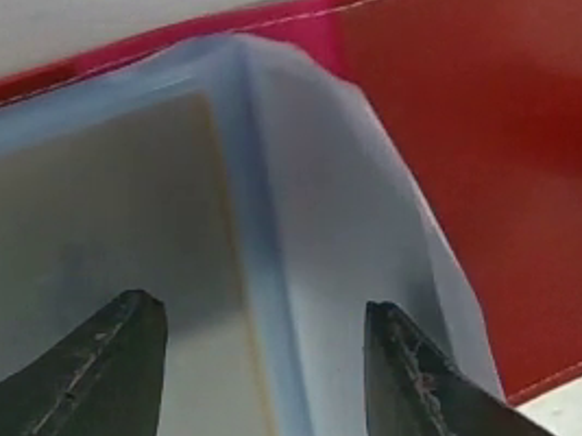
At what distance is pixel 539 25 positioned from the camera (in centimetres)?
18.1

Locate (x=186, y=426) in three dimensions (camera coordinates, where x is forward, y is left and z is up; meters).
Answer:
(0.187, 0.021, -0.041)

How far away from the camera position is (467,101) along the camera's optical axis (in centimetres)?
18.1

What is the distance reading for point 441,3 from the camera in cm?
17.0

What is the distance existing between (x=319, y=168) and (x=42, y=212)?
4.7 cm

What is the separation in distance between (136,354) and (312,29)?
66mm

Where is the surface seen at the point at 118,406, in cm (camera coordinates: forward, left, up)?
(11.4, 2.1, -2.3)

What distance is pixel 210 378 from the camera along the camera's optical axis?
0.604ft

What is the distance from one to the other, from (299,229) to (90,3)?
0.055 metres

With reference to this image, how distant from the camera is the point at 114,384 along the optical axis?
4.43 inches

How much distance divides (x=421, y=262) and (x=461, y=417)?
6.4 centimetres

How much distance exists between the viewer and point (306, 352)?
18.9 centimetres

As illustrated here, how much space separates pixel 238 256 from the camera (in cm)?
17.5

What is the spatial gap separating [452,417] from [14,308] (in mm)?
93

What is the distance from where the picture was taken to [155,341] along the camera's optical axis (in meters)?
0.143

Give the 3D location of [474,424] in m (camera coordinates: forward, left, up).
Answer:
(0.093, -0.018, -0.020)

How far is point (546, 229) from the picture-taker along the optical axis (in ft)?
0.671
